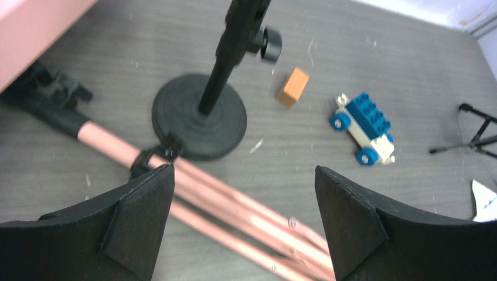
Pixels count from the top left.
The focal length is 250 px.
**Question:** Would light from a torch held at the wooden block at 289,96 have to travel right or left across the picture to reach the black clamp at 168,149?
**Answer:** left

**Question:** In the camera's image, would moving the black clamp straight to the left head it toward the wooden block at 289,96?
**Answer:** no

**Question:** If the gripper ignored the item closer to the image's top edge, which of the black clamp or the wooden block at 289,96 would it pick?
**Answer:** the black clamp

